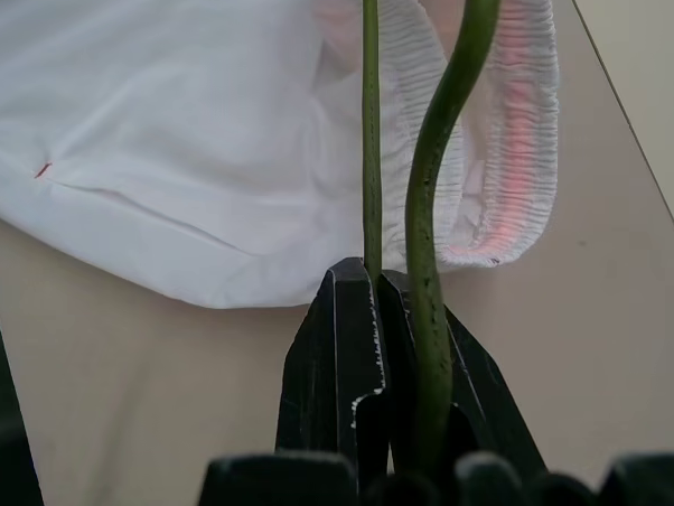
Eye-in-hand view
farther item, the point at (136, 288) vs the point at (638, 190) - the point at (638, 190)
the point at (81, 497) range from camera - 7.3 inches
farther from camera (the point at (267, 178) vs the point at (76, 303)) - the point at (267, 178)
